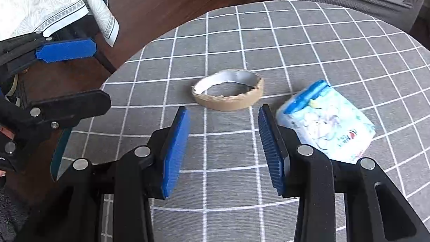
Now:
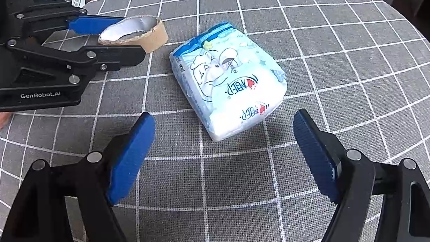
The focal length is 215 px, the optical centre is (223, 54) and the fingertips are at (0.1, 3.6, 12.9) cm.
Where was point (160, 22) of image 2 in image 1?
[260, 80]
